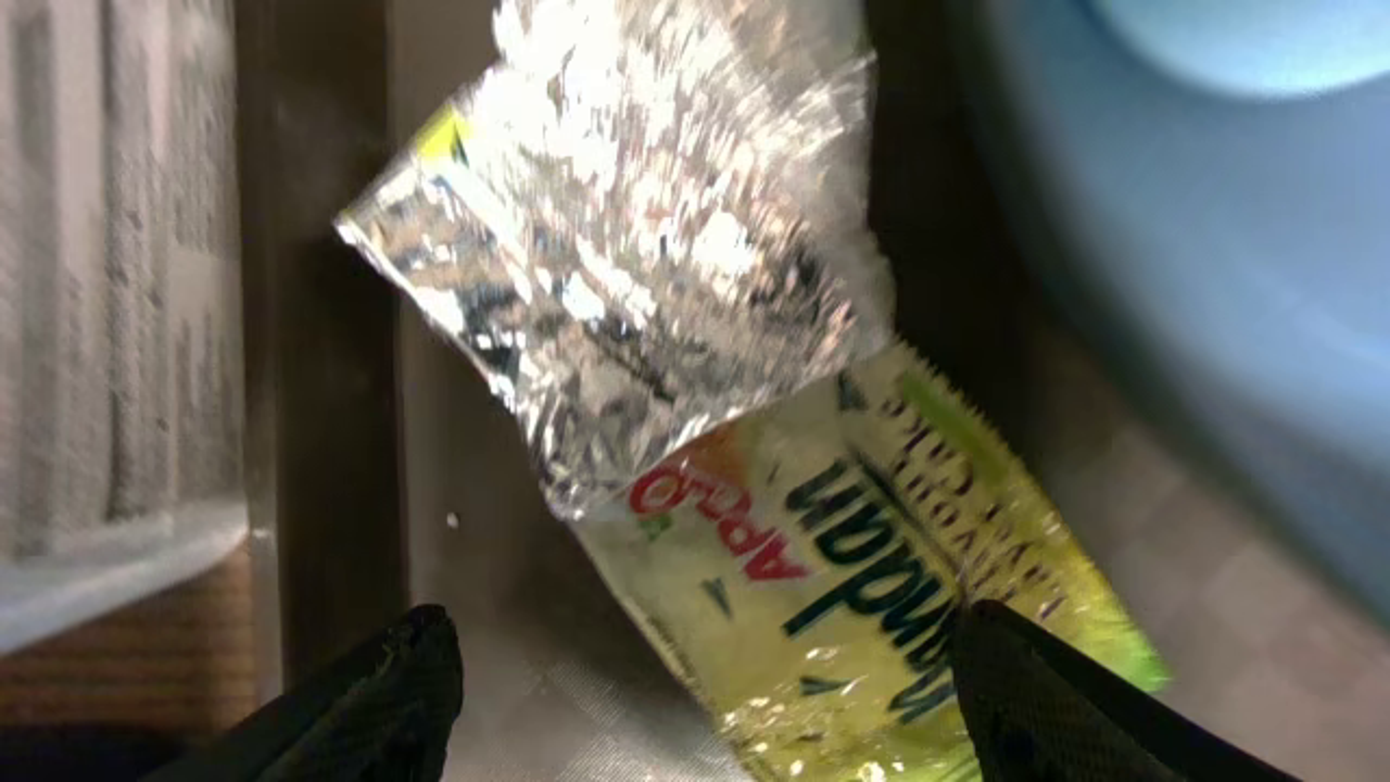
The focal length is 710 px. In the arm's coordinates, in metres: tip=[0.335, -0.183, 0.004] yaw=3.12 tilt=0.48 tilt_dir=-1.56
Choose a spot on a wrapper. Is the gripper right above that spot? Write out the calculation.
Wrapper: pixel (611, 224)
Where the gripper would land: (693, 641)
Gap right in the picture ≈ -0.012 m
Gap up in the picture ≈ 0.057 m
Picture right, in the arm's axes = (cos(yaw), sin(yaw)) = (cos(3.12), sin(3.12)) = (-1.000, 0.022)
Picture up, in the arm's axes = (-sin(yaw), cos(yaw)) = (-0.022, -1.000)
Move = gap right * picture right + gap up * picture up = -0.012 * (-1.000, 0.022) + 0.057 * (-0.022, -1.000) = (0.011, -0.057) m
Goal = tip + move = (0.335, -0.183) + (0.011, -0.057) = (0.346, -0.240) m
Length of the move = sqrt(0.011^2 + (-0.057)^2) = 0.058 m
Lined up (within 0.02 m)? 0.058 >= 0.02, so no
